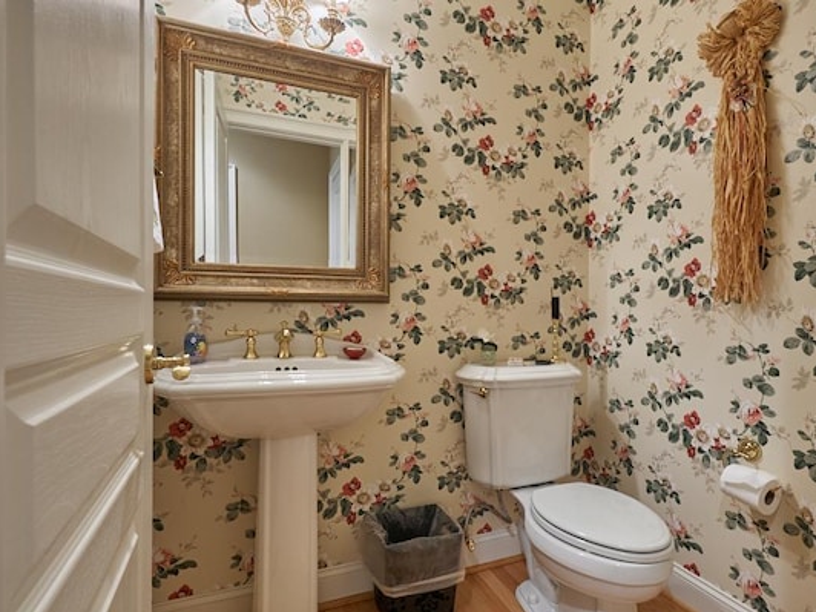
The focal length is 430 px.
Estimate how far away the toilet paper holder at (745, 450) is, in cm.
132.1
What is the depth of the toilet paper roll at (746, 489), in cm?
123.0
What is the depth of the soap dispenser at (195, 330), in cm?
130.6
